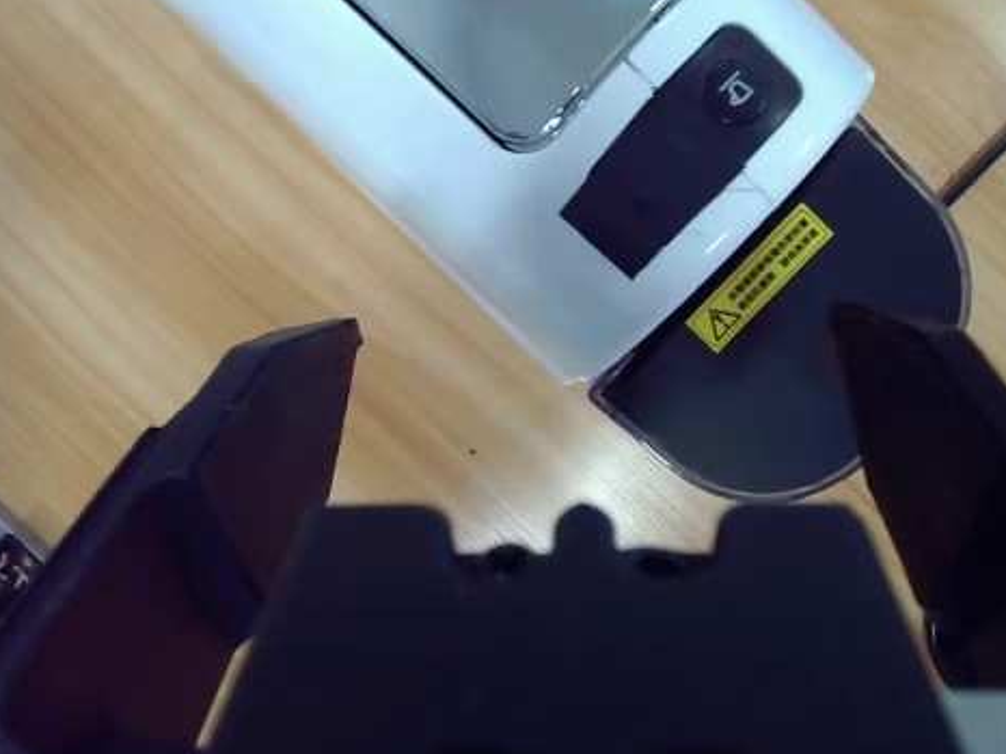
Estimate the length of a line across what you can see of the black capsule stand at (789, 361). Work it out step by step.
Real span ≈ 10.1 cm
Endpoints: (679, 472), (943, 208)
Apparent span = √((943 − 679)² + (472 − 208)²) = 373 px
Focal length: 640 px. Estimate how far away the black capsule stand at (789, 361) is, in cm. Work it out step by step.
Depth = focal length × real span / apparent span = 640 × 10.1 / 373 = 17.3 cm
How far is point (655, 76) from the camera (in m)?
0.117
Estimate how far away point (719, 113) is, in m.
0.118
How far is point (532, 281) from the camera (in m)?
0.135
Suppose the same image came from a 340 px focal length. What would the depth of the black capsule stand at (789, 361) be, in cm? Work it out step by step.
Depth = focal length × real span / apparent span = 340 × 10.1 / 373 = 9.2 cm
